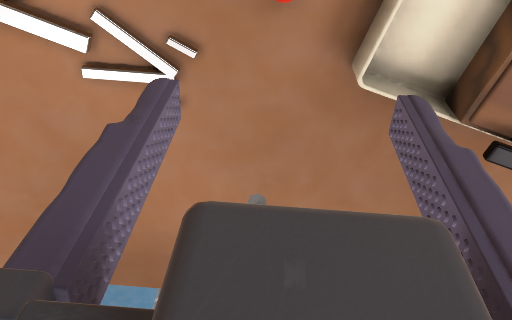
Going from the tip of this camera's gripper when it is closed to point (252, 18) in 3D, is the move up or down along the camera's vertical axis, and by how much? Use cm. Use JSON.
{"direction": "up", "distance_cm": 10.5}

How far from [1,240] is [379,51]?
50.5 centimetres

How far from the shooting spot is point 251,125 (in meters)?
0.445

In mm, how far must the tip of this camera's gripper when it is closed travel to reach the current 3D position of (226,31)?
249

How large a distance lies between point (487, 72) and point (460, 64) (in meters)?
0.037

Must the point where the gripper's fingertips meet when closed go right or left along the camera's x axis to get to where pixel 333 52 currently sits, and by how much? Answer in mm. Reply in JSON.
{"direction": "right", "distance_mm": 59}

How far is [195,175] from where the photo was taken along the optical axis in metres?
0.482

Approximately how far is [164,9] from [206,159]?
6.28 inches

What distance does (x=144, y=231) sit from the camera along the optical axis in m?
0.532

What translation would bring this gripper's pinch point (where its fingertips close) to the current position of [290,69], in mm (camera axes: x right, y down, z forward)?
(21, -65, 243)

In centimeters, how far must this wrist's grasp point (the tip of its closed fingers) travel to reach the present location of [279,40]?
24.5

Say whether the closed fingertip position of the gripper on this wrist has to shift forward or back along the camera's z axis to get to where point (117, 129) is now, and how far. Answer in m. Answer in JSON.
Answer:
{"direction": "back", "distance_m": 0.039}

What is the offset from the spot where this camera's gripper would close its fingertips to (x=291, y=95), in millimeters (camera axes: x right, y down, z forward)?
(23, -42, 257)

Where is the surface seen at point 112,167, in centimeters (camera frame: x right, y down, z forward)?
(-3.6, 0.2, 11.1)

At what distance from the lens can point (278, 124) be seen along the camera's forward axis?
442 mm

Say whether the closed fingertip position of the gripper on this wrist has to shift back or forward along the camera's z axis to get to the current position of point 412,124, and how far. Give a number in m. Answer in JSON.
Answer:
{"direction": "back", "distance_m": 0.025}

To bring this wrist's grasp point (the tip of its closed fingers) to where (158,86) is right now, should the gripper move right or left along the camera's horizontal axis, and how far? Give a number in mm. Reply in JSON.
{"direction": "left", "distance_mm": 46}

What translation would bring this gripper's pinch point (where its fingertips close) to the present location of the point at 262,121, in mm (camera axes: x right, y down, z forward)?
(-5, -19, 274)

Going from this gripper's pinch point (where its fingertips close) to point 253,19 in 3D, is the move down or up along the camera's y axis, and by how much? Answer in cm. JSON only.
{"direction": "up", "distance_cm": 10.4}

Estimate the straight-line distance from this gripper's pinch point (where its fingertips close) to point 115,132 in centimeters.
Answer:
6.7
